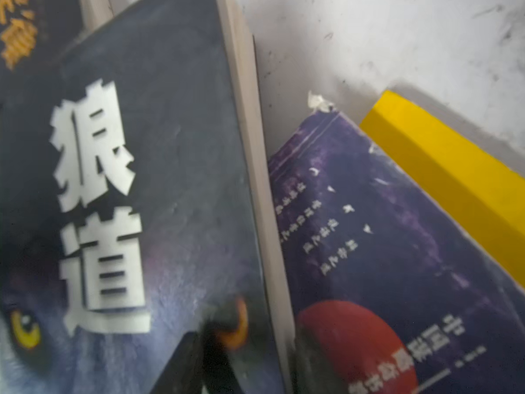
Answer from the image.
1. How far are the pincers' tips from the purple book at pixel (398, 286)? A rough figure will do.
about 52 mm
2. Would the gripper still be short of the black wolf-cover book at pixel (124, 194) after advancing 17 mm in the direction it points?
yep
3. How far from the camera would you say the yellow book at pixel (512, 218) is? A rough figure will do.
about 94 mm
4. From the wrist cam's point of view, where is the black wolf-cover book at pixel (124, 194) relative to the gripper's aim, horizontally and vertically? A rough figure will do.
left 45 mm, up 29 mm
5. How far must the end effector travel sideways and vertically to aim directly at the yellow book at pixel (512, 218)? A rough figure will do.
right 87 mm, up 34 mm
